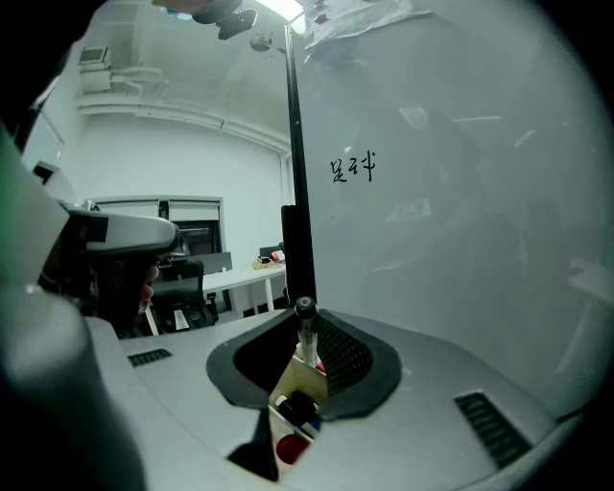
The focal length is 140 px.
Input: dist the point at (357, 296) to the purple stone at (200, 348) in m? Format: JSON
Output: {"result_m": null}
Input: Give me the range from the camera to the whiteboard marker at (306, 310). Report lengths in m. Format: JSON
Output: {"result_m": 0.096}
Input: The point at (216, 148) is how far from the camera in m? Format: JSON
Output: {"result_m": 1.791}
